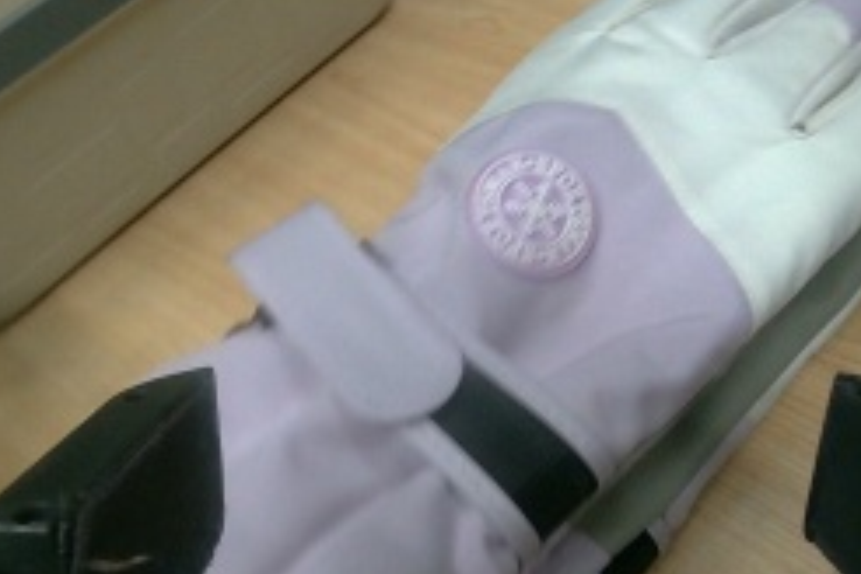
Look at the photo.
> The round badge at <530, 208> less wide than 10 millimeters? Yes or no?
No
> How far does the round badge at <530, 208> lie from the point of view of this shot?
~16.3 centimeters
